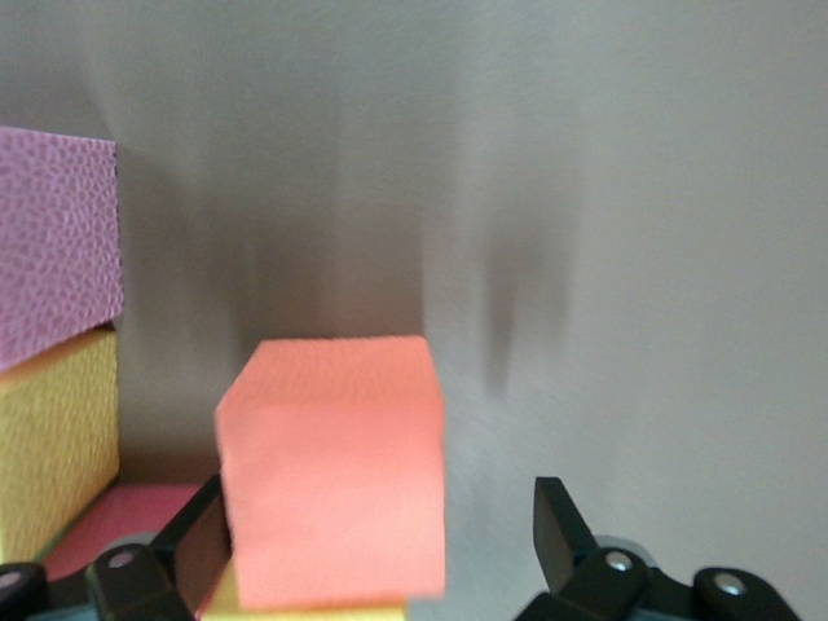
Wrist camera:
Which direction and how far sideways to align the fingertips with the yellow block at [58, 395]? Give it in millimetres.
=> left: 102
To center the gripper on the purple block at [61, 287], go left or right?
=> left
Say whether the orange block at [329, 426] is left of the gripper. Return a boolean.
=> True
